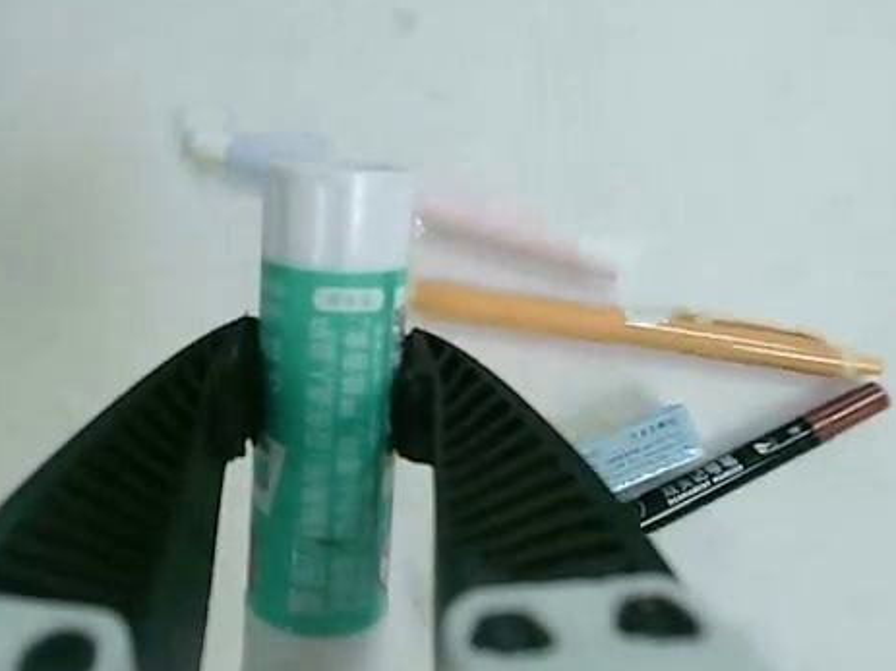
**The green-and-white glue stick: how long, in m?**
0.071m

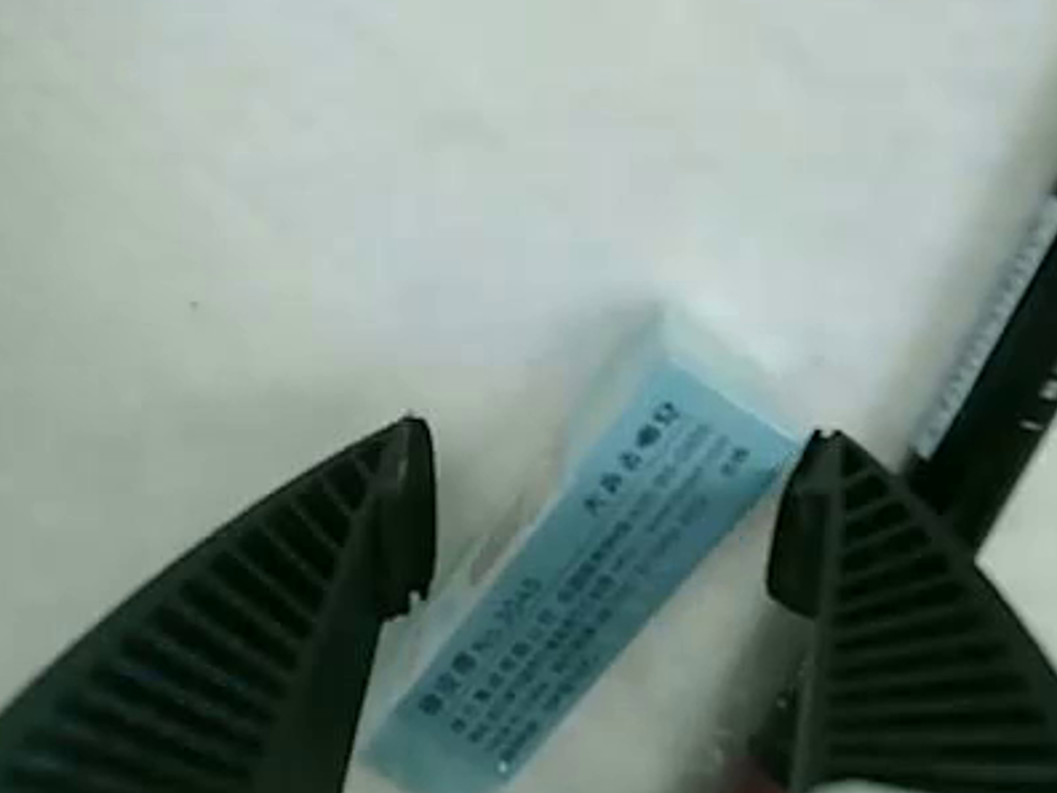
**The pale blue eraser: how long, in m?**
0.065m

